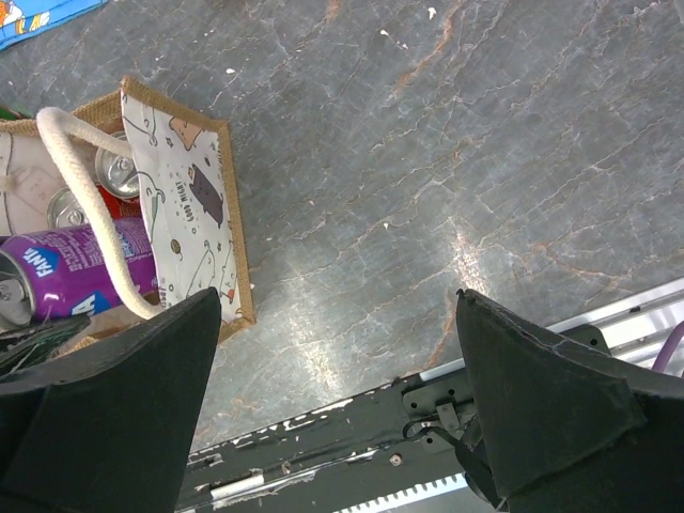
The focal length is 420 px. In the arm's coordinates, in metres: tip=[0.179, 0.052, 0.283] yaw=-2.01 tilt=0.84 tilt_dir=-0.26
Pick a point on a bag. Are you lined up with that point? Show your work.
Bag: pixel (179, 149)
Going straight down, the gripper lands at: (393, 255)
Error right in the image ≈ -0.171 m
Error up in the image ≈ 0.094 m
Image right, in the arm's axes = (cos(yaw), sin(yaw)) = (cos(-2.01), sin(-2.01)) = (-0.425, -0.905)
Image up, in the arm's axes = (-sin(yaw), cos(yaw)) = (0.905, -0.425)
Move = error right × image right + error up × image up = -0.171 × (-0.425, -0.905) + 0.094 × (0.905, -0.425) = (0.158, 0.115) m
Target = tip + move = (0.179, 0.052) + (0.158, 0.115) = (0.337, 0.167) m
Length of the move = √(0.158² + 0.115²) = 0.195 m
Lined up (within 0.02 m)? 0.195 ≥ 0.02, so no
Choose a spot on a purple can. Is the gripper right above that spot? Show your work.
Purple can: pixel (53, 271)
Going straight down, the gripper lands at: (393, 255)
Error right in the image ≈ -0.192 m
Error up in the image ≈ 0.002 m
Image right, in the arm's axes = (cos(yaw), sin(yaw)) = (cos(-2.01), sin(-2.01)) = (-0.425, -0.905)
Image up, in the arm's axes = (-sin(yaw), cos(yaw)) = (0.905, -0.425)
Move = error right × image right + error up × image up = -0.192 × (-0.425, -0.905) + 0.002 × (0.905, -0.425) = (0.083, 0.173) m
Target = tip + move = (0.179, 0.052) + (0.083, 0.173) = (0.262, 0.225) m
Length of the move = √(0.083² + 0.173²) = 0.192 m
Lined up (within 0.02 m)? 0.192 ≥ 0.02, so no
